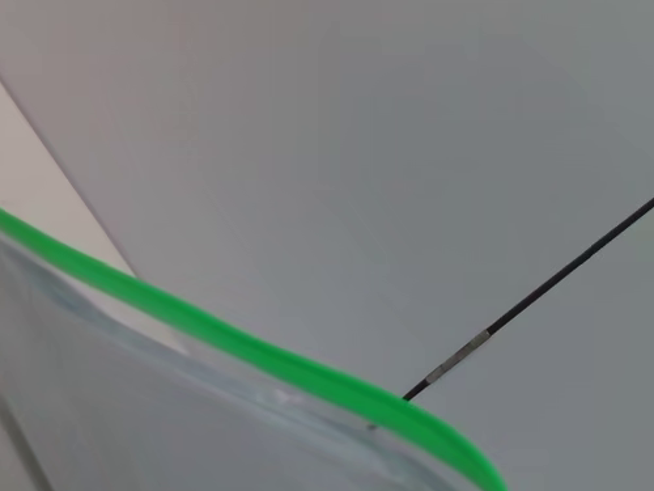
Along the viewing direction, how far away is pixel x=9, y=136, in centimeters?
51.9cm
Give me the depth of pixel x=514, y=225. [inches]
15.0in
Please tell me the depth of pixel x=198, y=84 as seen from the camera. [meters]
0.477m
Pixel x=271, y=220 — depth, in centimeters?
45.7cm
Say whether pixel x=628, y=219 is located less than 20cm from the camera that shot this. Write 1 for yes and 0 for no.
0
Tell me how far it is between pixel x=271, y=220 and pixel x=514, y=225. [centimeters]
14.5cm
